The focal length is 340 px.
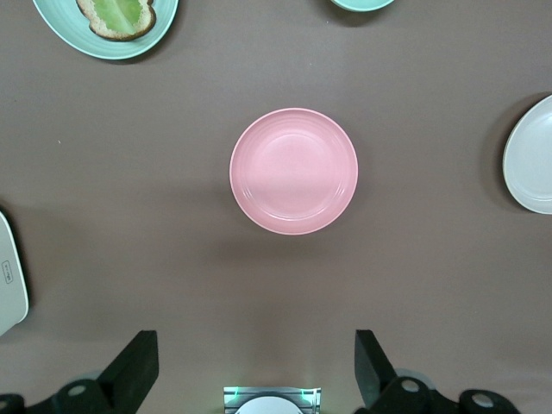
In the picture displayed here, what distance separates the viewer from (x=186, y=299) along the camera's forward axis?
1.974ft

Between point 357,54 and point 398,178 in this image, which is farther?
point 398,178

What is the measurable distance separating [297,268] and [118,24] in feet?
1.490

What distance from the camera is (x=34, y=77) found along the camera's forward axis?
1.608 feet

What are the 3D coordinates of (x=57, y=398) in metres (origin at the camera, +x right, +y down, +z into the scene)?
(-0.067, 0.057, 0.100)

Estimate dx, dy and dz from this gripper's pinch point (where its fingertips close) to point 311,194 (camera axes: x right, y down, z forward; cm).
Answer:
(6.5, -8.9, 38.6)

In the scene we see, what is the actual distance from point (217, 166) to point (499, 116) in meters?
0.453

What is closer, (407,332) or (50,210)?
(50,210)

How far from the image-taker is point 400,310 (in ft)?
2.030

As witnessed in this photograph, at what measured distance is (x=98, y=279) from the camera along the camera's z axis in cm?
58.7

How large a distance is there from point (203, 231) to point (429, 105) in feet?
1.362

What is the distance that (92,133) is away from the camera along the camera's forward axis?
1.691 feet

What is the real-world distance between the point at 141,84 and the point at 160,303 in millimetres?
372

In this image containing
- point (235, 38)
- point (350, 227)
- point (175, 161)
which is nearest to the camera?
point (235, 38)

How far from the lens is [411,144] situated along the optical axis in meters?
0.532

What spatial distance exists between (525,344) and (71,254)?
86.3 cm

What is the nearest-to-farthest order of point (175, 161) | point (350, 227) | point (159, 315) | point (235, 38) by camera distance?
1. point (235, 38)
2. point (175, 161)
3. point (350, 227)
4. point (159, 315)

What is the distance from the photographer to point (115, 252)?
0.573m

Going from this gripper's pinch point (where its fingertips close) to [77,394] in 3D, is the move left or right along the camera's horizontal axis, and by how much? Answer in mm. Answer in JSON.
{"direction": "left", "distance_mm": 51}

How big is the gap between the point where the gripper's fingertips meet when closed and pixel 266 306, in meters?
0.460

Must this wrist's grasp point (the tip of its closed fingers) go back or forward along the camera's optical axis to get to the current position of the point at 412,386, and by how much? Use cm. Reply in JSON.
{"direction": "back", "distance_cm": 6.3}

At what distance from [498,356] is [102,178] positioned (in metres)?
0.802

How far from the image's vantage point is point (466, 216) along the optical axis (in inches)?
22.38

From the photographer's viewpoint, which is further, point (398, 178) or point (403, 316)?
point (403, 316)

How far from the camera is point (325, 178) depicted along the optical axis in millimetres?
542

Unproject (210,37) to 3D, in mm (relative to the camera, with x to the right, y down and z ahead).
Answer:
(-99, -251, 481)

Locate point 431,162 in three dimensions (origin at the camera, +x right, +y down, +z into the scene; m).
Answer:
(0.249, -0.078, 0.541)
